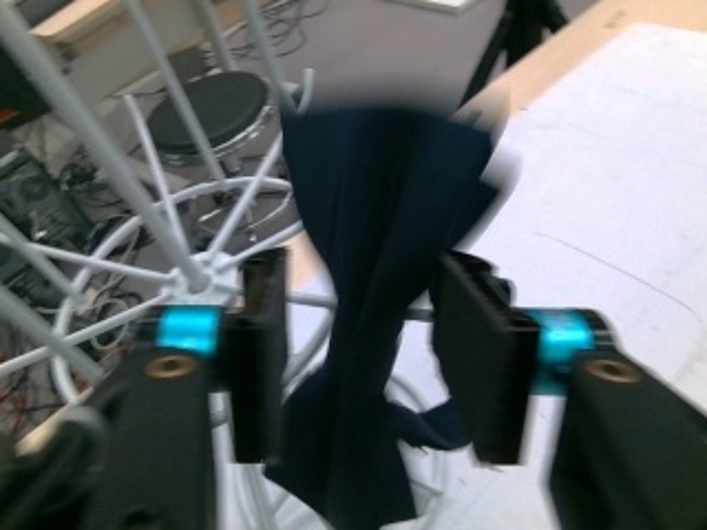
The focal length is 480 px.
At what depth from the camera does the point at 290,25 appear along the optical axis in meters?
2.283

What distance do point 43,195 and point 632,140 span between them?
59.14 inches

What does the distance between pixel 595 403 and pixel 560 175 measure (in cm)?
41.2

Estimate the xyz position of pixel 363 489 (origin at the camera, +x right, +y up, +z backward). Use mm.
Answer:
(3, -67, -144)

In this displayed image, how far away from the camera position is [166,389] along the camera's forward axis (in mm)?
63

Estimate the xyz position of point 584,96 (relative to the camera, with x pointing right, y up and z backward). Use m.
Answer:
(0.231, 0.170, -0.498)

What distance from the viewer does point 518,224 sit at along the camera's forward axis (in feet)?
1.345

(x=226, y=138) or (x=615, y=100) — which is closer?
(x=615, y=100)

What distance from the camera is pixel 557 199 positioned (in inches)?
16.44

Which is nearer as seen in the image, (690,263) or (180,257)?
(180,257)

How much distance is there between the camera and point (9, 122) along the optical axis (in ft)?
7.194

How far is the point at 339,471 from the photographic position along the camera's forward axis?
5.35 inches

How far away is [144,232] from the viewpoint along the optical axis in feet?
4.988

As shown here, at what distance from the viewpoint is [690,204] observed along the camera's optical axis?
390mm

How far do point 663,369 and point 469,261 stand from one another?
0.272 m

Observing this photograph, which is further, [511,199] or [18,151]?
[18,151]

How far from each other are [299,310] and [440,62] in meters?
1.645
